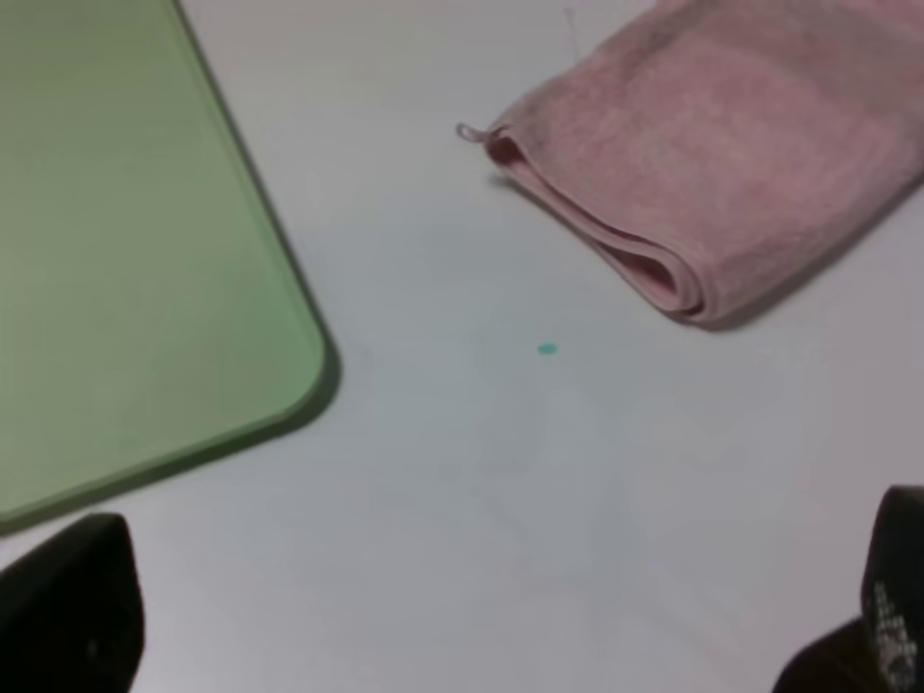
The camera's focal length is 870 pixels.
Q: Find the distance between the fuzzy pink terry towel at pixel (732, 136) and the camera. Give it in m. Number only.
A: 0.447
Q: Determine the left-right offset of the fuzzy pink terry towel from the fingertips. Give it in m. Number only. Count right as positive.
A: 0.132
